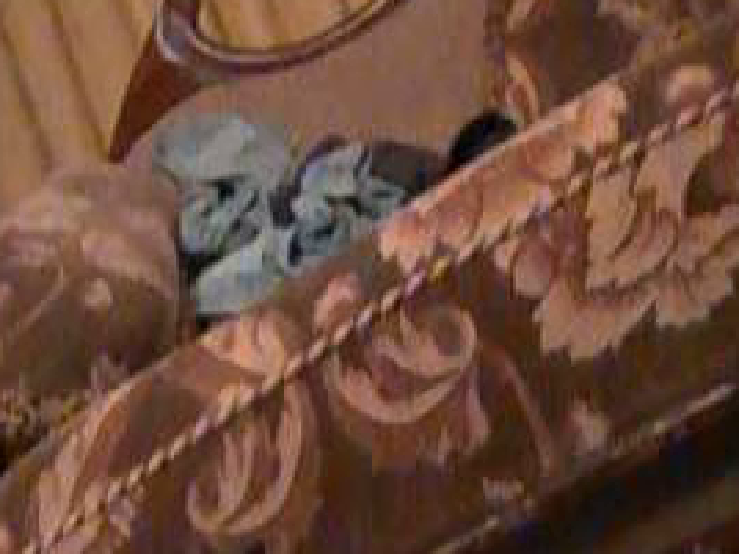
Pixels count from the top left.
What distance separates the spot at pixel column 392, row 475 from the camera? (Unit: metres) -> 0.756 metres
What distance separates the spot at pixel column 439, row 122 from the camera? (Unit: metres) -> 1.553 metres
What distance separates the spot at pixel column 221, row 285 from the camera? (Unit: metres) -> 1.323 metres
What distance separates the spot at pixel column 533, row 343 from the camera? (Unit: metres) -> 0.725 metres
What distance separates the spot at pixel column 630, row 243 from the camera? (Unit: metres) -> 0.707 metres
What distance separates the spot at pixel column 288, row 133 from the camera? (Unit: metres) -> 1.670 metres
